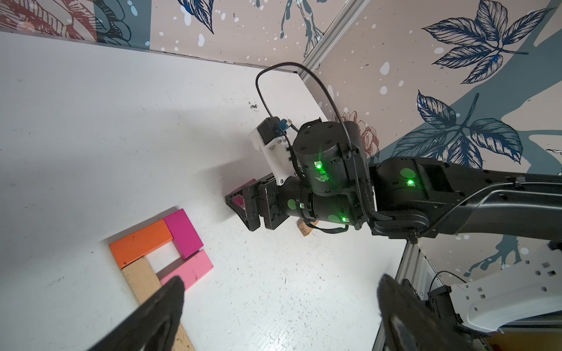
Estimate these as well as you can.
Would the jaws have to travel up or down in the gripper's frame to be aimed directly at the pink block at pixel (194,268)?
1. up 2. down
2.
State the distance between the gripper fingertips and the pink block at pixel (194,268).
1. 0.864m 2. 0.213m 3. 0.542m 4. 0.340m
2.
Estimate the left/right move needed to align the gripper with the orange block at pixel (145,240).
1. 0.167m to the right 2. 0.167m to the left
2.
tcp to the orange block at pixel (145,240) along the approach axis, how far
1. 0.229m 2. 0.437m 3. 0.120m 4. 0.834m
3.
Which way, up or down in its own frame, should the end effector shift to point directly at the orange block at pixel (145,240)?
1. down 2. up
1.
